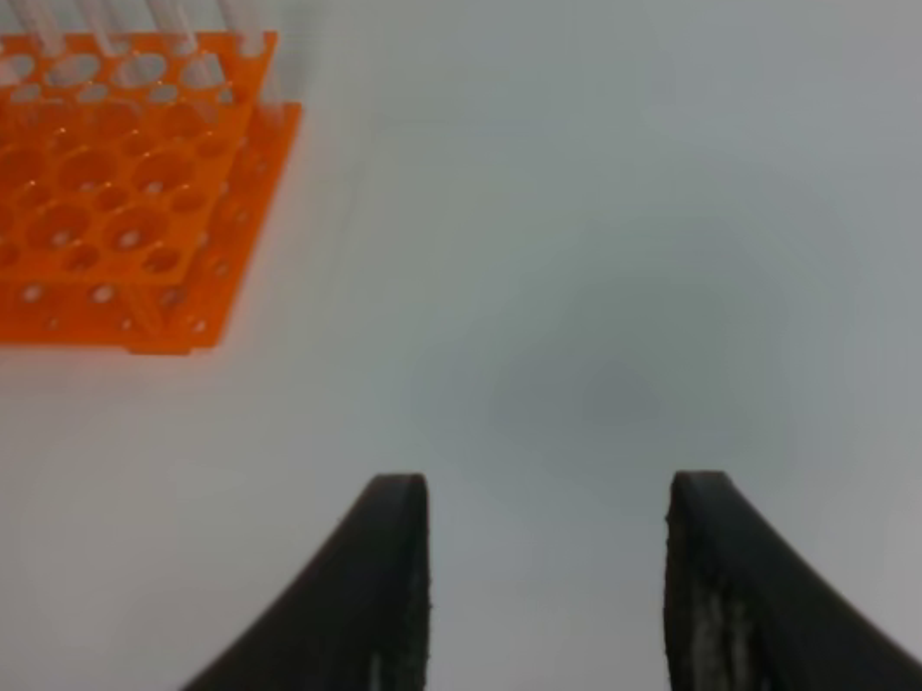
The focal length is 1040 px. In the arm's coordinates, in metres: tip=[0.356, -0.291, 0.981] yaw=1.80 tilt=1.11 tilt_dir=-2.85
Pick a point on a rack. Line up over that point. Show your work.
Rack: pixel (111, 224)
Spot straight below the gripper: below the image
Gap right in the image ~ -0.195 m
Gap up in the image ~ 0.257 m
Image right, in the arm's axes = (cos(yaw), sin(yaw)) = (cos(1.80), sin(1.80)) = (-0.227, 0.974)
Image up, in the arm's axes = (-sin(yaw), cos(yaw)) = (-0.974, -0.227)
Move = gap right * image right + gap up * image up = -0.195 * (-0.227, 0.974) + 0.257 * (-0.974, -0.227) = (-0.206, -0.248) m
New position = tip + move = (0.356, -0.291) + (-0.206, -0.248) = (0.150, -0.539) m
Distance to move = sqrt((-0.206)**2 + (-0.248)**2) = 0.322 m
Lined up before moving (within 0.02 m)? 0.322 >= 0.02, so no
